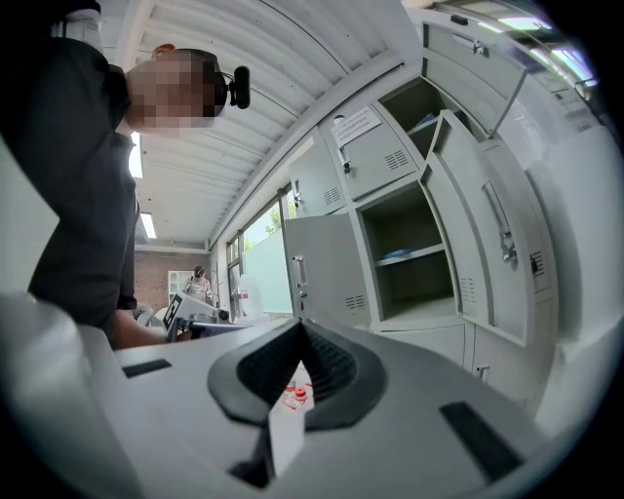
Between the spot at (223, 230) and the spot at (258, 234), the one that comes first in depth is the spot at (258, 234).
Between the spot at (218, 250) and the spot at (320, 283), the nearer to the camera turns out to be the spot at (320, 283).
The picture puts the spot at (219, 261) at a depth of 357 centimeters.
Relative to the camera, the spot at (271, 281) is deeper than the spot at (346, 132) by 171 centimeters.
